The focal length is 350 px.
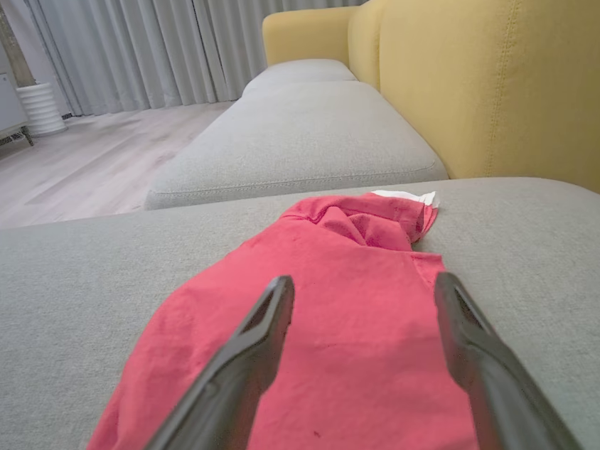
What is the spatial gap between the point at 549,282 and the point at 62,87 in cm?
422.1

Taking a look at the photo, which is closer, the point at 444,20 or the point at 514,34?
the point at 514,34

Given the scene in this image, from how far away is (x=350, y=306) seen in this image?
0.600 ft

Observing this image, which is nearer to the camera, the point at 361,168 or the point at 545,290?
the point at 545,290

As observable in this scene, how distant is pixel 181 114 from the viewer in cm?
317.0

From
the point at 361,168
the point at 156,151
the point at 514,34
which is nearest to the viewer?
the point at 514,34

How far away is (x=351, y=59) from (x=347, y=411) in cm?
236.8

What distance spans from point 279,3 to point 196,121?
129.5 centimetres

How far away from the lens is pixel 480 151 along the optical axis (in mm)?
561

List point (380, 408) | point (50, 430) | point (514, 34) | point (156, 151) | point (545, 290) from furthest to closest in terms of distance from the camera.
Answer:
1. point (156, 151)
2. point (514, 34)
3. point (545, 290)
4. point (50, 430)
5. point (380, 408)

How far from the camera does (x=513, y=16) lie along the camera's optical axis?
465 millimetres

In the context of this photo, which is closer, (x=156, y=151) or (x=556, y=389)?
(x=556, y=389)

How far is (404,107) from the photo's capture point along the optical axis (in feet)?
3.280

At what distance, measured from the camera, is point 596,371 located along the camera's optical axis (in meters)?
0.169

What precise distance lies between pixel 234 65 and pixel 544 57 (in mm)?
3304

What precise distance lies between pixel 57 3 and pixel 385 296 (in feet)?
13.514

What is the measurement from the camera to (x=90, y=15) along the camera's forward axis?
10.822ft

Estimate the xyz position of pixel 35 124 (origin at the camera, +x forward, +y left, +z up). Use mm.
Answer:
(2937, 1928, 728)

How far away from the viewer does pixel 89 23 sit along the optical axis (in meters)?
3.327

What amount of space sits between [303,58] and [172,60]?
1423 mm

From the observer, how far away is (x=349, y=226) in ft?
0.736

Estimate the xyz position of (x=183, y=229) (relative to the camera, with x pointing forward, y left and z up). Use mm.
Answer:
(385, 117, -6)

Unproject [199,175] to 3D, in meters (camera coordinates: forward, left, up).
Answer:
(0.661, 0.172, 0.084)
